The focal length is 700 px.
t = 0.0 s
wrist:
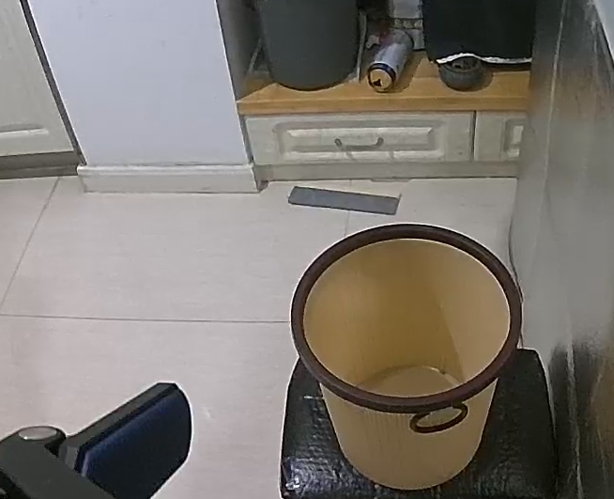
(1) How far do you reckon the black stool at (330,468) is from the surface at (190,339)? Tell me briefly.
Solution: roughly 1.8 feet
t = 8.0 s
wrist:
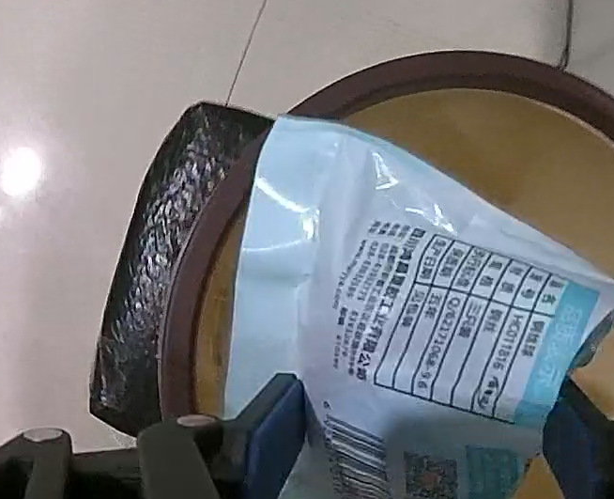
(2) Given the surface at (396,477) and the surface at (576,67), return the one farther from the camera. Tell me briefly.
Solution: It's the surface at (576,67).
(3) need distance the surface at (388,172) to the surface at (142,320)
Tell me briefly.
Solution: 1.3 feet or so.
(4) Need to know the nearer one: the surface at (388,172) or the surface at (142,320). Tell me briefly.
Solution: It looks like the surface at (388,172) is nearer.
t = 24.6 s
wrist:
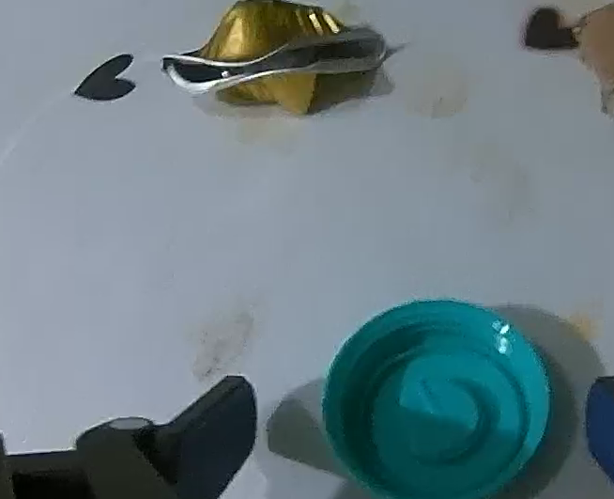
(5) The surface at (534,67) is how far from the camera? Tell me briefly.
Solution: Maybe 0.7 feet.
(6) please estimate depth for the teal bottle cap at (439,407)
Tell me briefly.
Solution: Estimated at 0.5 feet.
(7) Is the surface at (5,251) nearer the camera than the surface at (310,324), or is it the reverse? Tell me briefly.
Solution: Should be the surface at (310,324).
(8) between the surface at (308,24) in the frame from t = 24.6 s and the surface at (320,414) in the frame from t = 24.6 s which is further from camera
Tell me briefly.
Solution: I'd go with the surface at (308,24) in the frame from t = 24.6 s.
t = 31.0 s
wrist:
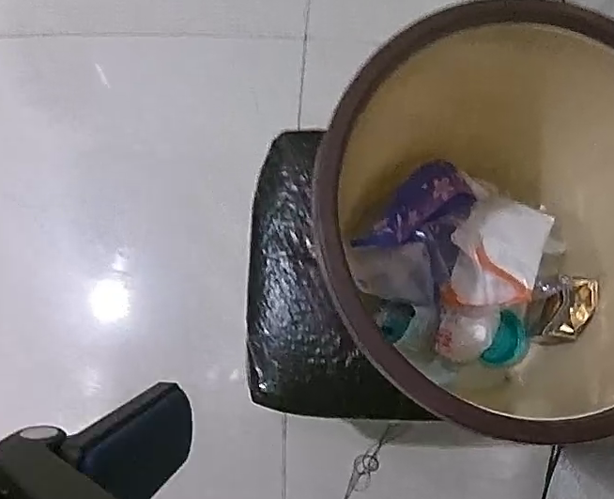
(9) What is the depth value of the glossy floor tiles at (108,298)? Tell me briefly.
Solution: Close to 2.8 feet.
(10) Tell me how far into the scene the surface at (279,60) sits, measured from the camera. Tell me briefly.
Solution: About 3.0 feet.
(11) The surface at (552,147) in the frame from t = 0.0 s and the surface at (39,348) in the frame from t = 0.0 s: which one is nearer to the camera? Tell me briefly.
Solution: Looks like the surface at (552,147) in the frame from t = 0.0 s.
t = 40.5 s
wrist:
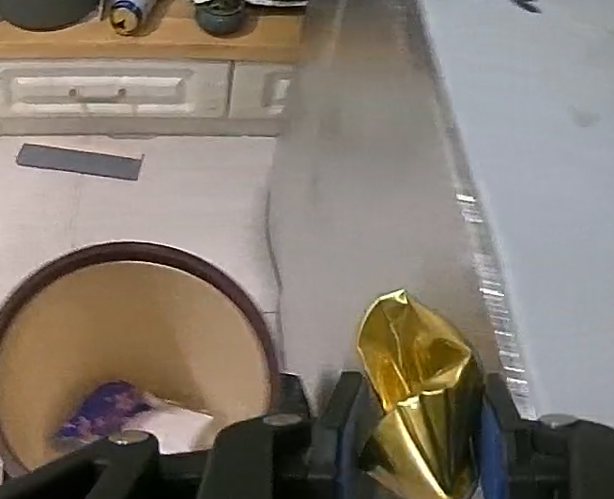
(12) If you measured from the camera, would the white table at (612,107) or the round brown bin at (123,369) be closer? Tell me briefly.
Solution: I'd say the white table.
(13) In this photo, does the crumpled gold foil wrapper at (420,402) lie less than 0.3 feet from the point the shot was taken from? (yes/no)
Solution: no
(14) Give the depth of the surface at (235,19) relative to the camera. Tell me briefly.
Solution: 3.9 feet from the camera.
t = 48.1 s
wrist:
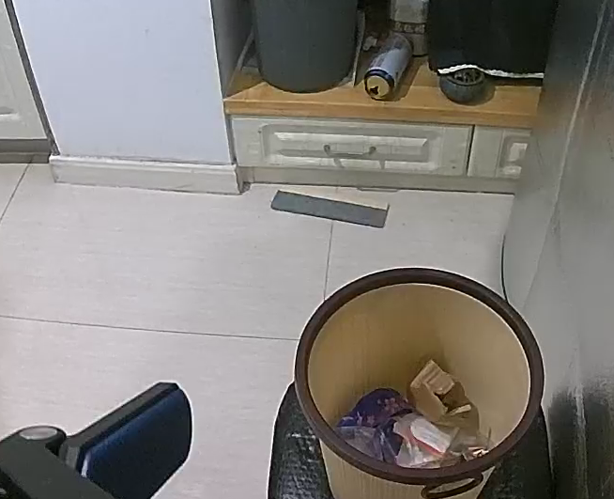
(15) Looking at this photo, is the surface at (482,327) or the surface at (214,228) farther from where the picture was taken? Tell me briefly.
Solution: The more distant is the surface at (214,228).
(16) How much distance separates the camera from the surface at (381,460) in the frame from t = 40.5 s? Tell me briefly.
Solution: 0.4 feet or so.
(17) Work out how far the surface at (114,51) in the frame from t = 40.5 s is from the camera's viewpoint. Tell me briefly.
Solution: 3.8 feet, roughly.
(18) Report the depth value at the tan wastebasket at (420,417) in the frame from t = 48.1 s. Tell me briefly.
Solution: Approximately 2.7 feet.
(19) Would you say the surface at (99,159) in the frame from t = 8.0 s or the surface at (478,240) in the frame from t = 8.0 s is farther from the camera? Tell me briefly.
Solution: The surface at (99,159) in the frame from t = 8.0 s is more distant.
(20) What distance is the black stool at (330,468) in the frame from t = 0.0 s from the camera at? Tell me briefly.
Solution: About 3.0 feet.
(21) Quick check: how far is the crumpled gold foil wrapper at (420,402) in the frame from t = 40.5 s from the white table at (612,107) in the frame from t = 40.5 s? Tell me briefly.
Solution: Best guess: 1.3 feet.
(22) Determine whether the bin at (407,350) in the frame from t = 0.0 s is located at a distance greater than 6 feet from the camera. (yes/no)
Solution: no
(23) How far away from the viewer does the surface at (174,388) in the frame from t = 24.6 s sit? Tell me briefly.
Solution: Estimated at 0.6 feet.
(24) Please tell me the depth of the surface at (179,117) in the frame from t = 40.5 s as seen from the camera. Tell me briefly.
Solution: 4.3 feet, roughly.
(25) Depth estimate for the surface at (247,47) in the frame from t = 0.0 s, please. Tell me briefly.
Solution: Close to 4.8 feet.
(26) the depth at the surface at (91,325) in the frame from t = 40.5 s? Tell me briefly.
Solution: Close to 2.1 feet.
